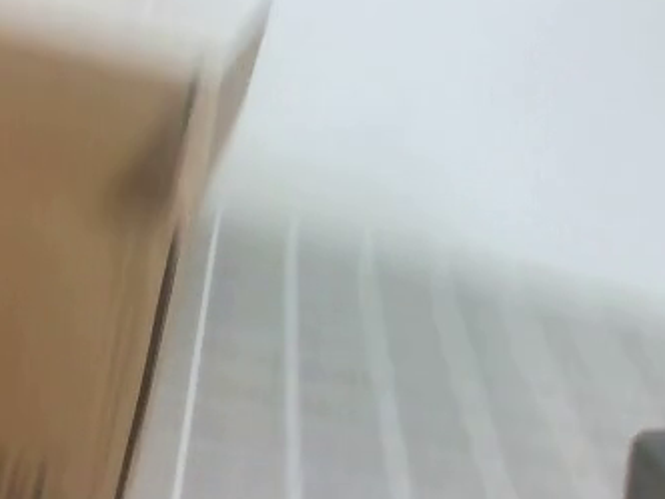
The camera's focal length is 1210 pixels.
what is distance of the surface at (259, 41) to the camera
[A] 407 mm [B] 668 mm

B

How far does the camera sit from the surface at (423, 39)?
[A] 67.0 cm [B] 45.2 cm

A

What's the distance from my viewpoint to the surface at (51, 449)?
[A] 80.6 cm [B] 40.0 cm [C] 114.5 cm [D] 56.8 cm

B

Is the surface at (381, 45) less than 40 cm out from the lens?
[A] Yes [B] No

B

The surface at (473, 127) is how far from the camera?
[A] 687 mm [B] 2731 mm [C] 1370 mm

A

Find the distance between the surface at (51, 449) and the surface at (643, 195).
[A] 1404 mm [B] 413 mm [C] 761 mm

B

